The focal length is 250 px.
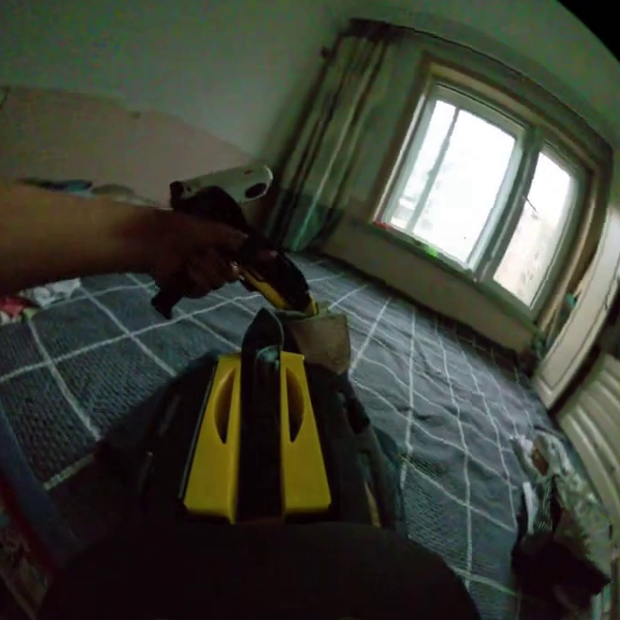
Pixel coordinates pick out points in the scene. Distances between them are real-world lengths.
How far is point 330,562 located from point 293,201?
8.255 ft

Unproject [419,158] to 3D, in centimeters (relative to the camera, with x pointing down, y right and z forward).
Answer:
(-169.2, 122.2, 248.7)

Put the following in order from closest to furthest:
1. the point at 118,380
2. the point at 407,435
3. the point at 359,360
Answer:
the point at 118,380 < the point at 407,435 < the point at 359,360

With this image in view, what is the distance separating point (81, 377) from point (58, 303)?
1.186 feet

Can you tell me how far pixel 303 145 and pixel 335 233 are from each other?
36.36 inches

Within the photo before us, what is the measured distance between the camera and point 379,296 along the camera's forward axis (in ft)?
6.87

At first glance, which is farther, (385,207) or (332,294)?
(385,207)

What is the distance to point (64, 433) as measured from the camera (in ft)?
0.87

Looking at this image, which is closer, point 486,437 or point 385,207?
point 486,437

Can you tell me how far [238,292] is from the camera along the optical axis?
3.592 feet

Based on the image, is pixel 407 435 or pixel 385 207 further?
pixel 385 207

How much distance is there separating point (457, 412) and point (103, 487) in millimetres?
1200

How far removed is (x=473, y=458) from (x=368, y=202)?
2.35 meters

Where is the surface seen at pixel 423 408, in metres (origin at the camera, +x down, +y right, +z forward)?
(0.349, 0.439, 0.863)

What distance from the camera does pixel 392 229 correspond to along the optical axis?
2.54 meters

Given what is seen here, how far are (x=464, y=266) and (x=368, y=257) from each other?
1.02 meters

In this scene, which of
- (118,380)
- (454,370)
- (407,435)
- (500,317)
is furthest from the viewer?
(500,317)

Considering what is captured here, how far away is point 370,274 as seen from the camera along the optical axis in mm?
2550

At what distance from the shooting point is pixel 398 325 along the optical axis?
1.62 m

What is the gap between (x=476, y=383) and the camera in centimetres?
133.2

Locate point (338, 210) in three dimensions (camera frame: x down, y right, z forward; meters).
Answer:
(-1.003, 0.298, 2.513)

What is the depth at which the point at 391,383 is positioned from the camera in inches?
36.53

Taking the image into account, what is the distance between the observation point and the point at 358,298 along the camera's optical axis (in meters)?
1.77
